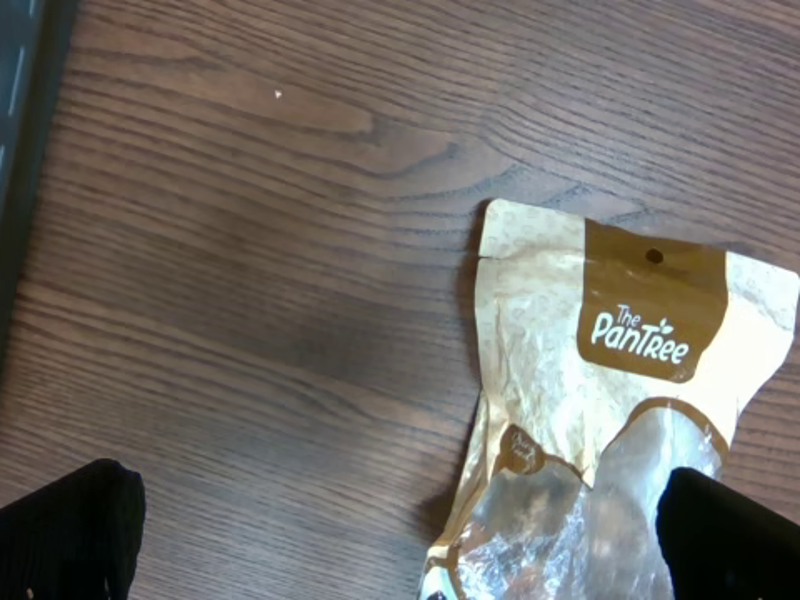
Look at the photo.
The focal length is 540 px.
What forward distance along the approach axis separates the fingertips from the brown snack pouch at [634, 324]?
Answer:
13.0 cm.
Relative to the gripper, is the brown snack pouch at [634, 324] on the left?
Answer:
No.
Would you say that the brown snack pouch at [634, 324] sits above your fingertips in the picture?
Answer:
Yes.
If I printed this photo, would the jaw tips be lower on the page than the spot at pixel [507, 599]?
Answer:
No.
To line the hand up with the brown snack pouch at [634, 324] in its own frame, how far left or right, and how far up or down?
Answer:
Right: 10.1 cm, down: 3.6 cm.
